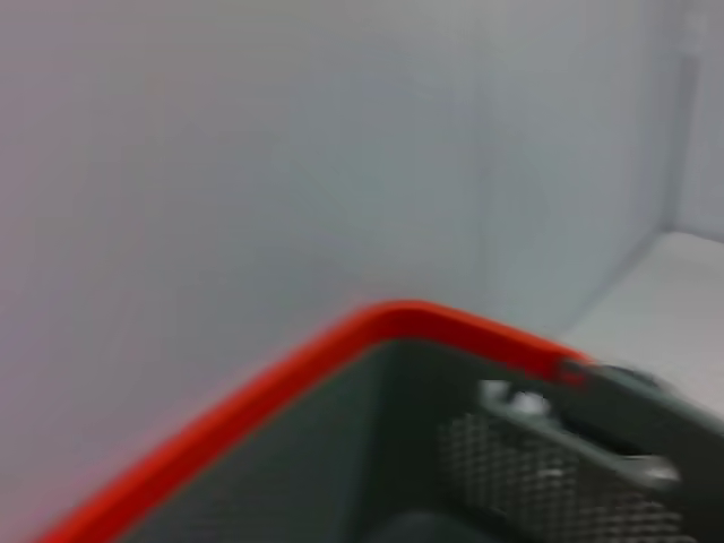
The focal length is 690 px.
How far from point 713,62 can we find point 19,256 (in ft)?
2.35

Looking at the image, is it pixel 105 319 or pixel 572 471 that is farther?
pixel 572 471

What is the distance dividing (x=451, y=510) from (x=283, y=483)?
0.15 m

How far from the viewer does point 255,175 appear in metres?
0.36

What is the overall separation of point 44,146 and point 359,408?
0.879 feet

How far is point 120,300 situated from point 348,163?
0.16 m

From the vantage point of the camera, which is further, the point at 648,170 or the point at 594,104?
the point at 648,170

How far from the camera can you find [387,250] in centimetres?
46.4

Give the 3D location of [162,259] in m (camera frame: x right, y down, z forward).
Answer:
(-0.093, -0.008, 0.335)

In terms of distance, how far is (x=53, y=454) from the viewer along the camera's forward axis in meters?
0.32

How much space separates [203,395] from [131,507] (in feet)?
0.22

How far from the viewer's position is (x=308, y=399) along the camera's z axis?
42.5 centimetres

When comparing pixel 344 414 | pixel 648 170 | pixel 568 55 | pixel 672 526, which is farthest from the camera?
pixel 648 170

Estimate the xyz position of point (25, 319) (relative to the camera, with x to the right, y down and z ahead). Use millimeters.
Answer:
(-140, 18, 296)

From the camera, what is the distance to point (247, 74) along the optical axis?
1.114 ft

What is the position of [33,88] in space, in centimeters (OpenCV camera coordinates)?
(-12.4, -7.3, 26.9)

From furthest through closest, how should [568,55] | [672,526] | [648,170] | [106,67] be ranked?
[648,170], [568,55], [672,526], [106,67]

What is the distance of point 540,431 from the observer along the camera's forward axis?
424 millimetres

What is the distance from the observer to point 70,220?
29.5 cm

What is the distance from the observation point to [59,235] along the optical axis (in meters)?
0.29

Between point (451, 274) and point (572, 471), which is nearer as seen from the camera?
point (572, 471)

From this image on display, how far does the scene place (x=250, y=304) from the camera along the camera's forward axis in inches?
15.22

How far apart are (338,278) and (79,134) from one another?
0.19 metres
